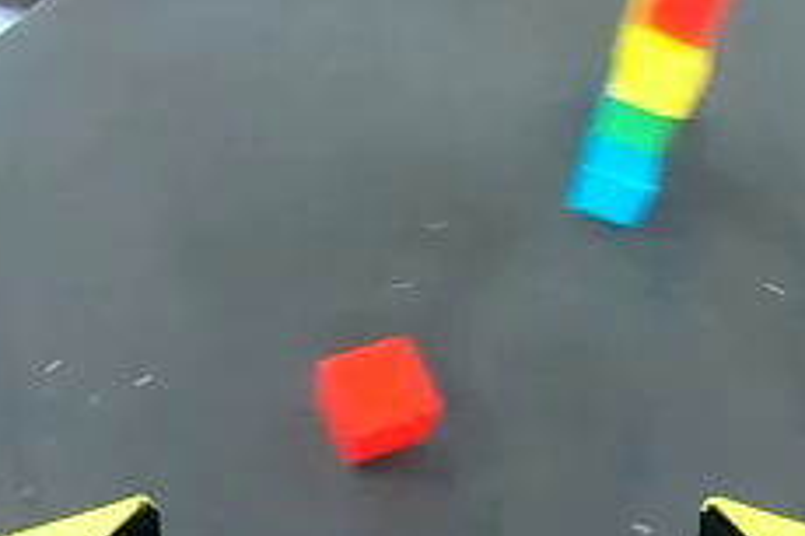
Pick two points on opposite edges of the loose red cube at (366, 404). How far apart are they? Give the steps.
True size ≈ 3.9 cm
Endpoints: (325, 418), (434, 382)
Size in the image = √((434 − 325)² + (418 − 382)²) = 115 px
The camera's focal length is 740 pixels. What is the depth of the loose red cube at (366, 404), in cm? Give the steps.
Depth = focal length × true size / size in the image = 740 × 3.9 / 115 = 25.1 cm
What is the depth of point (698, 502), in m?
0.27
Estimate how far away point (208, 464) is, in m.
0.24
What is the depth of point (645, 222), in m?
0.36
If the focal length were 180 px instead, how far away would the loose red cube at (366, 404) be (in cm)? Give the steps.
Depth = focal length × true size / size in the image = 180 × 3.9 / 115 = 6.1 cm
